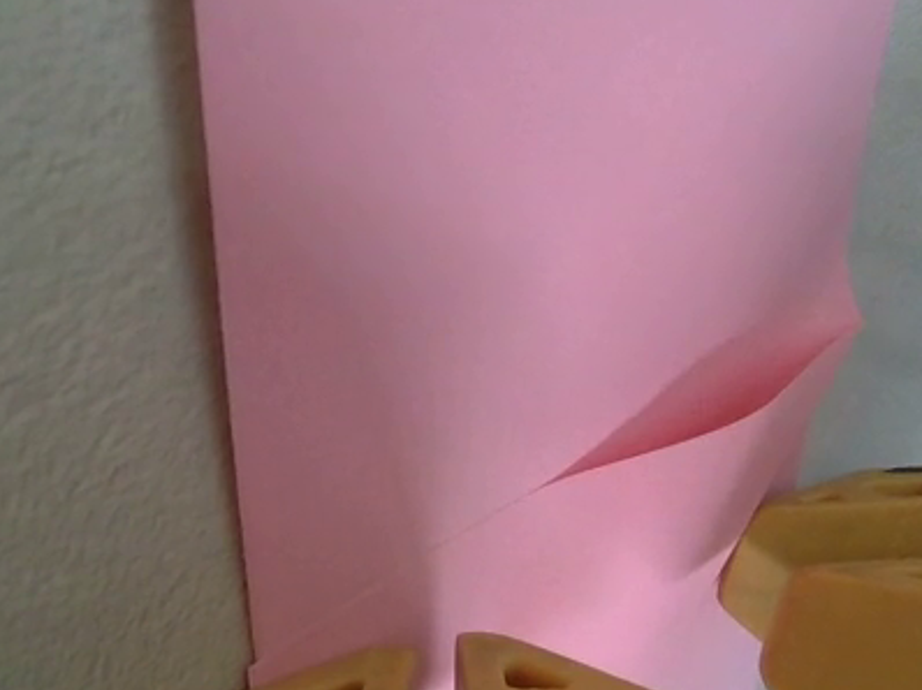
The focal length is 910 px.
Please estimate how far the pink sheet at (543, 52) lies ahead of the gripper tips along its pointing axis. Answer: 1.0 centimetres
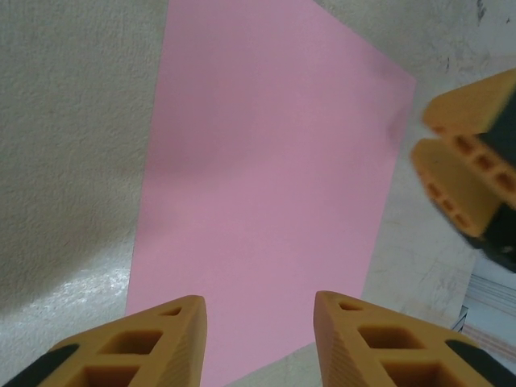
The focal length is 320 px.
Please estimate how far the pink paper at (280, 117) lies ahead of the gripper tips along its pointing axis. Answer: 7.6 centimetres
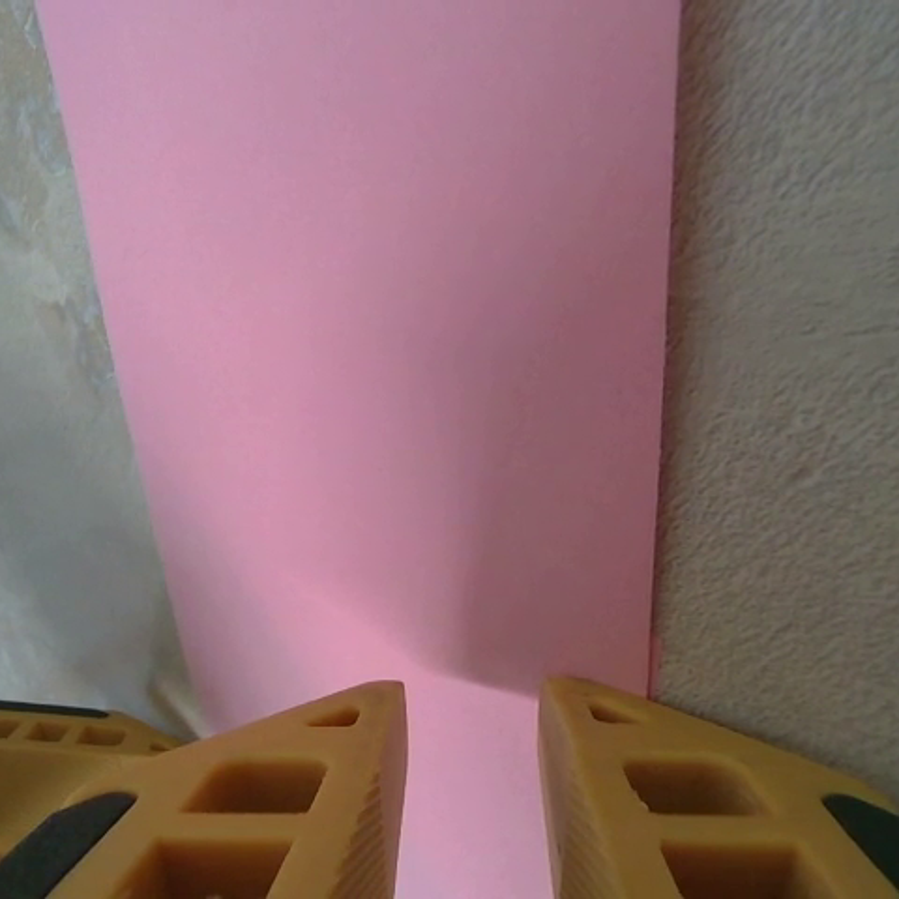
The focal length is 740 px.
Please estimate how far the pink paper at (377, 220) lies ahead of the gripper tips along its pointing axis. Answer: 1.5 centimetres
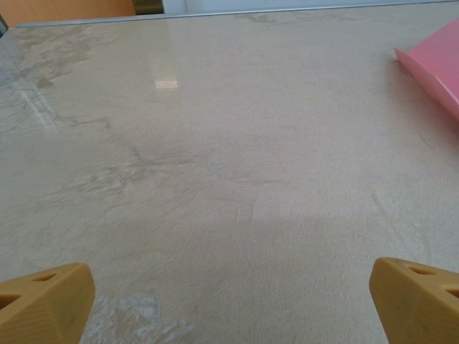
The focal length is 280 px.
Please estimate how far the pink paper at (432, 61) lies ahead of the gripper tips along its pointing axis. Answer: 19.9 centimetres
